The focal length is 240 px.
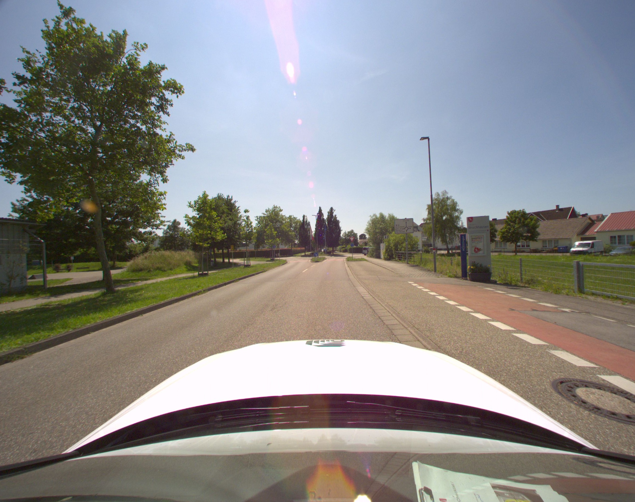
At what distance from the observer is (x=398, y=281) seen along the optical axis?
11545mm

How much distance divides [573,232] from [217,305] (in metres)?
62.8

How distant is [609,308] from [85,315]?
13.7m

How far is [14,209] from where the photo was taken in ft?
55.9

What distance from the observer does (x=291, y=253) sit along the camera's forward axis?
75.4 m

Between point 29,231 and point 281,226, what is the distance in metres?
52.7

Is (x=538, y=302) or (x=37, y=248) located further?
(x=37, y=248)

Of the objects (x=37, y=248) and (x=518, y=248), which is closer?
(x=37, y=248)

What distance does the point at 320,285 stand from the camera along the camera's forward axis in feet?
34.3

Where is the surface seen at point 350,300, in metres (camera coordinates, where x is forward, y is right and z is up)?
(7.26, 0.89, -1.52)

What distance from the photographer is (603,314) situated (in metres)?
5.62

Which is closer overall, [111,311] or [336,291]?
[111,311]

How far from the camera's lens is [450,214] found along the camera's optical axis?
5168cm

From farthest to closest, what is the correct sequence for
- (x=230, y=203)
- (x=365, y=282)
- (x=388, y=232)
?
(x=230, y=203) > (x=388, y=232) > (x=365, y=282)

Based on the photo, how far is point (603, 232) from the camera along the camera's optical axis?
4039cm

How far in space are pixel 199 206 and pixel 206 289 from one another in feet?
41.8

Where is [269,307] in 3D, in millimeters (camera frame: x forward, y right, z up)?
(6612, -1457, -1573)

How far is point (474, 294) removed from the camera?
27.2ft

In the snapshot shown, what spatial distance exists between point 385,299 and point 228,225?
3118 centimetres

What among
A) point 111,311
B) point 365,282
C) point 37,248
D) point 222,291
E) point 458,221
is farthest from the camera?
point 458,221

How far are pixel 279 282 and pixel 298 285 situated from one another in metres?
1.73

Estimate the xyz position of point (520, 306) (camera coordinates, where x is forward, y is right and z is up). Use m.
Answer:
(6.44, 5.38, -1.53)

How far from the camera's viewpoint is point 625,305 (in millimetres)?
6673
